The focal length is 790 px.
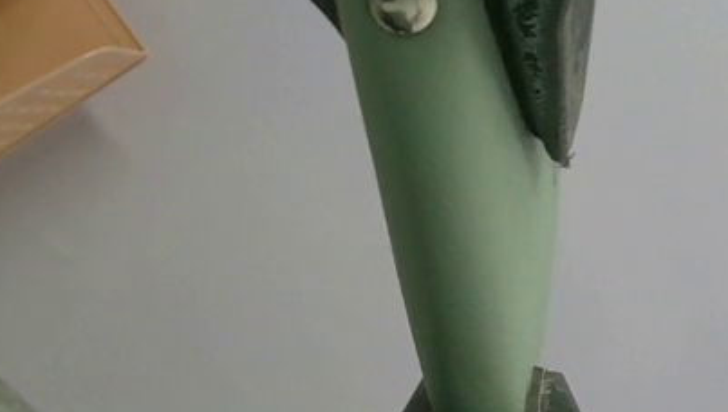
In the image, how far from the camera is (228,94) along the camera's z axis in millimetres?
664

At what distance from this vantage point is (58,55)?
0.60m

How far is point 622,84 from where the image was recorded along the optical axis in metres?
0.62

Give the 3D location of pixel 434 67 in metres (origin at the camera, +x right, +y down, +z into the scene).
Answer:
(0.008, -0.014, 0.084)

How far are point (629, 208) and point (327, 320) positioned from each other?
0.28 meters

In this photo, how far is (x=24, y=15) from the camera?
601 millimetres

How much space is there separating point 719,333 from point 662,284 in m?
0.08

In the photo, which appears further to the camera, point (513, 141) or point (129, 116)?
point (129, 116)

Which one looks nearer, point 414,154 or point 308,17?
point 414,154

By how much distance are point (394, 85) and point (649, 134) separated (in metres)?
0.60

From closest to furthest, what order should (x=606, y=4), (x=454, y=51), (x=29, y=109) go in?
1. (x=454, y=51)
2. (x=29, y=109)
3. (x=606, y=4)

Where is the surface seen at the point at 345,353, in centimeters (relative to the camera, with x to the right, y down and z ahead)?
(-1.4, 13.2, 71.2)

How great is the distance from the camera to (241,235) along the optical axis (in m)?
0.69

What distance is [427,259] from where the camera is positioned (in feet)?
0.30

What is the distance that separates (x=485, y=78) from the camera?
86 mm

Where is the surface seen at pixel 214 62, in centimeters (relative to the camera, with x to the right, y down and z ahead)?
(-11.0, -10.9, 65.8)

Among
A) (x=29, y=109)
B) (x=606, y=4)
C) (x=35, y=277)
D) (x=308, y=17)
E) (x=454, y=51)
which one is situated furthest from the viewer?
(x=35, y=277)

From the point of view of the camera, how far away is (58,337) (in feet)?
2.33

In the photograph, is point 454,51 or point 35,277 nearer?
point 454,51

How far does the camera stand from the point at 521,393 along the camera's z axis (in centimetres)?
10.4

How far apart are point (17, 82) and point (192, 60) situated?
119 millimetres

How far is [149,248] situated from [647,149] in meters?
0.42
